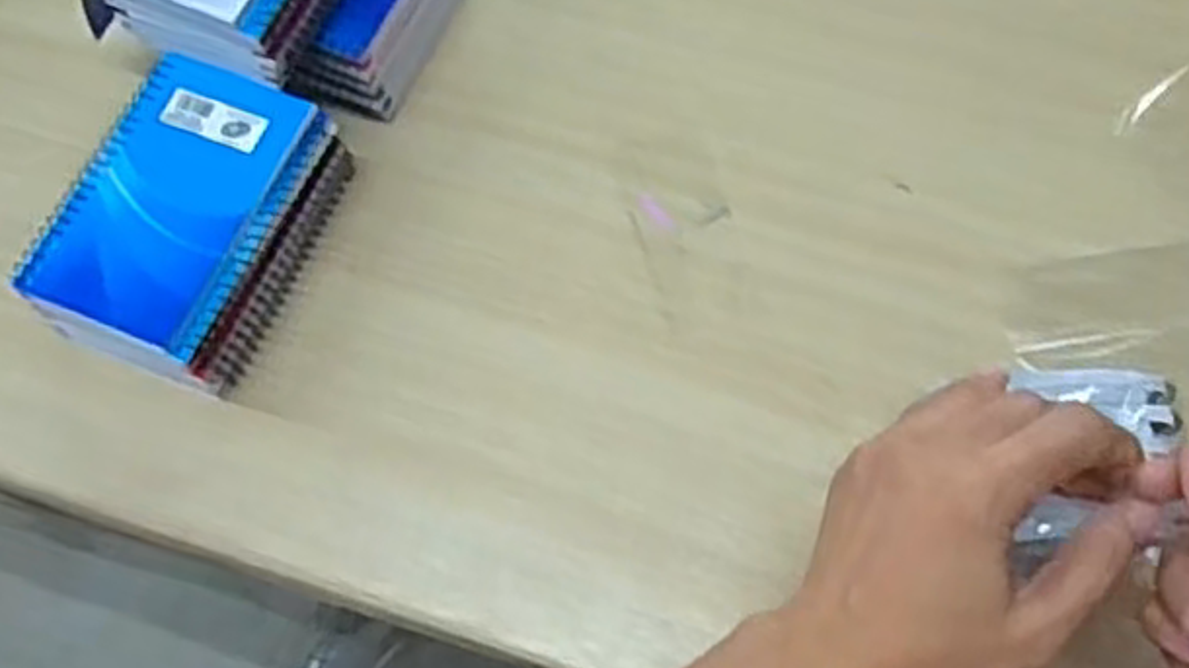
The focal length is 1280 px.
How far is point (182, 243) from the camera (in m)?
0.558
